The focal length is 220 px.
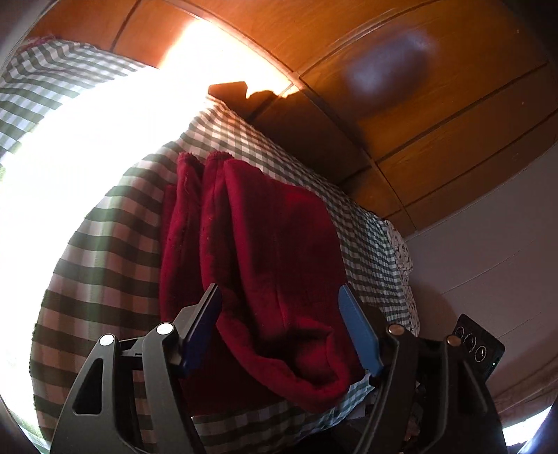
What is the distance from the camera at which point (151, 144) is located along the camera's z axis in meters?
0.248

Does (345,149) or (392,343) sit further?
(345,149)

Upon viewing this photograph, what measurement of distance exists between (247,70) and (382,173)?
1.848 feet

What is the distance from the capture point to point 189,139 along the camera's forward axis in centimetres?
30.0

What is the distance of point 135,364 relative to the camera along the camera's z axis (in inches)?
2.44

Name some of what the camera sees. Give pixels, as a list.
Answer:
- red garment [265, 265]

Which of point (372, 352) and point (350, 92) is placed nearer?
point (372, 352)

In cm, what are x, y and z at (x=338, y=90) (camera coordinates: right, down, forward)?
(16.1, -36.5, 45.7)

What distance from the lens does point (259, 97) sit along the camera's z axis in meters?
0.469

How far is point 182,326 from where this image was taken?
80 mm

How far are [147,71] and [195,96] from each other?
139mm

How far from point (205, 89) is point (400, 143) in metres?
0.604

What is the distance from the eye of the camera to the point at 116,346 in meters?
0.060

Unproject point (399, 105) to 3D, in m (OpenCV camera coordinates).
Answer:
(0.357, -0.365, 0.472)

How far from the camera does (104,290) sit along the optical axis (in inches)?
5.29

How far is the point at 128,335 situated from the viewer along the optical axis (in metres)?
0.133

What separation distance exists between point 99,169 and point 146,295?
0.153m

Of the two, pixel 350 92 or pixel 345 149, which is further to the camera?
pixel 345 149
